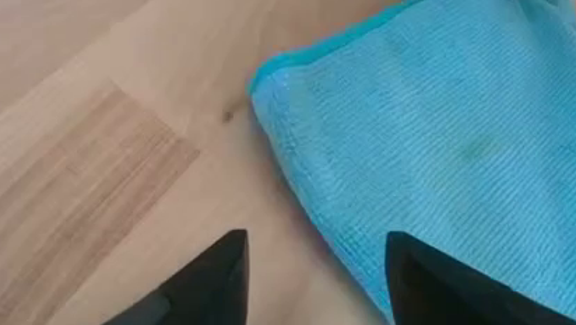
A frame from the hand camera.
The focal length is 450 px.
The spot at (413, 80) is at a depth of 18 cm.
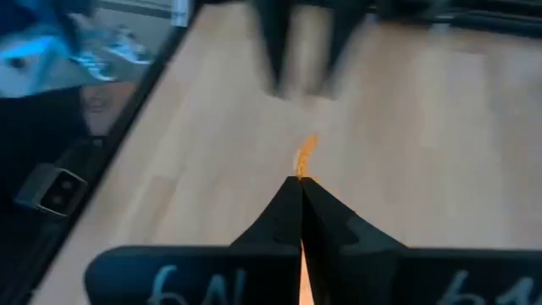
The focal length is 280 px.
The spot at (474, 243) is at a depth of 28 cm.
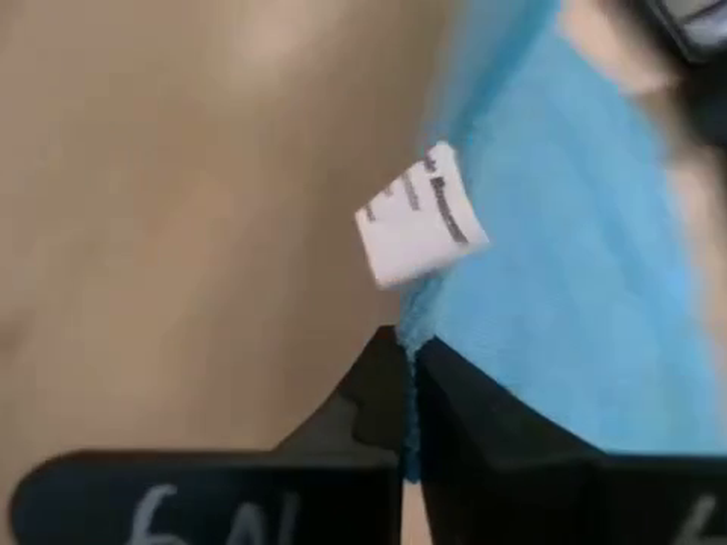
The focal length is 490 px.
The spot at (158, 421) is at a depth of 11 cm.
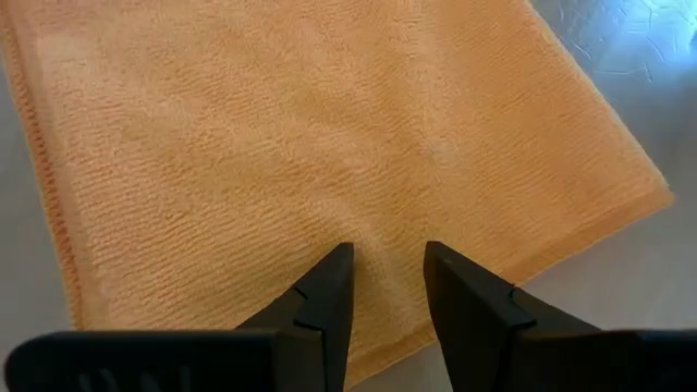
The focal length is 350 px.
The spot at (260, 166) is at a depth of 12 cm.
